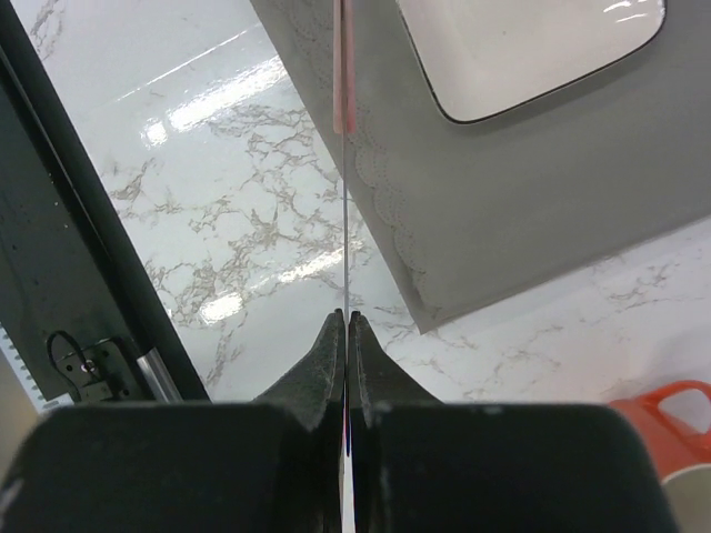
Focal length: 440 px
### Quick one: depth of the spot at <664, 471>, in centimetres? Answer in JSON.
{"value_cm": 26.5}

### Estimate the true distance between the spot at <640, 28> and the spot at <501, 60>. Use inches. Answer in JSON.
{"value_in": 3.4}

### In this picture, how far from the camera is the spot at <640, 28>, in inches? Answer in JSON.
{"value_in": 10.9}

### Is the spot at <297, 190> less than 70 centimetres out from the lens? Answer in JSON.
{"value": true}

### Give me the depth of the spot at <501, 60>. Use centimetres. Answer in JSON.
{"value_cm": 30.3}

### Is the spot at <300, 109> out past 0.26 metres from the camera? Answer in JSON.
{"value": true}

